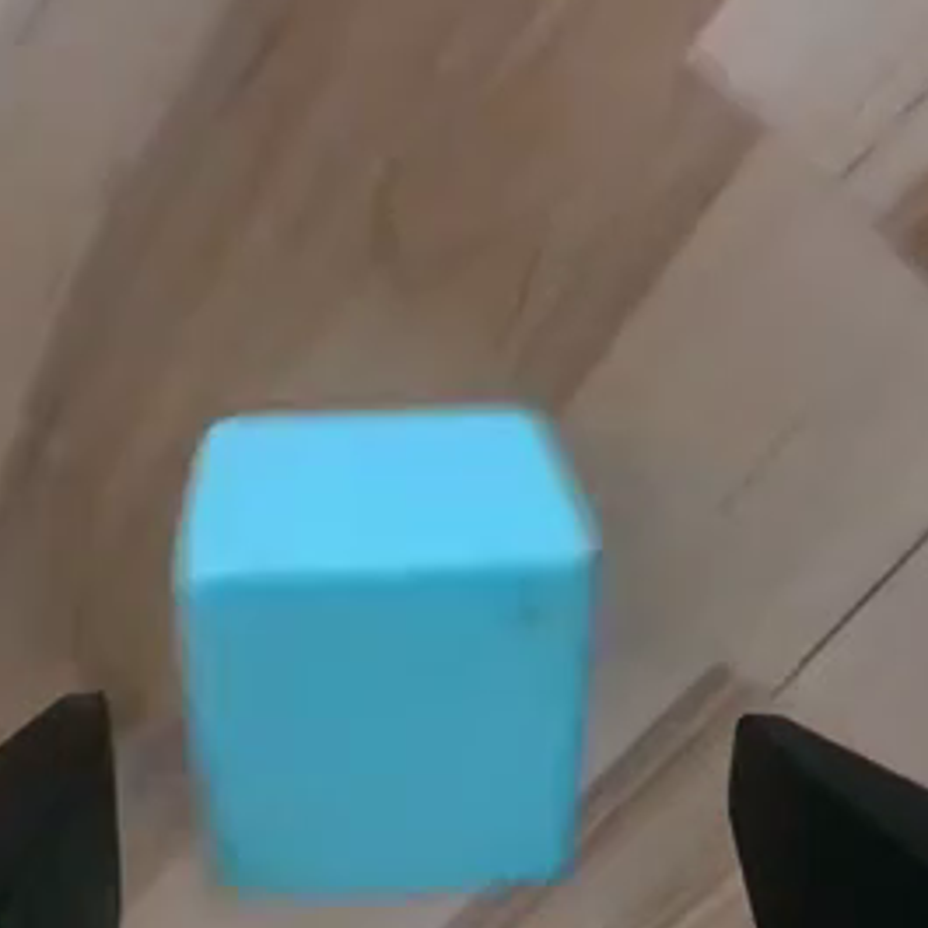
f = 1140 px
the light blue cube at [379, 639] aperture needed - 2.9 centimeters.
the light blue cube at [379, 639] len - 4.1 centimeters.
